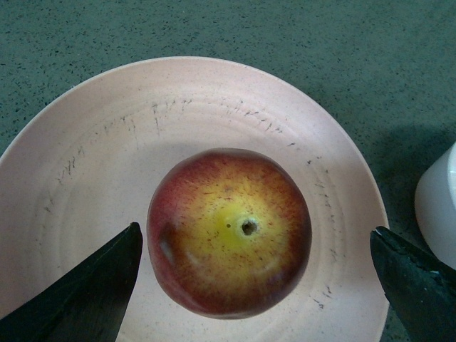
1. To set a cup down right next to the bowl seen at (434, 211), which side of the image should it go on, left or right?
right
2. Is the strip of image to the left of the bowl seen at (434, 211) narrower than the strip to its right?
no
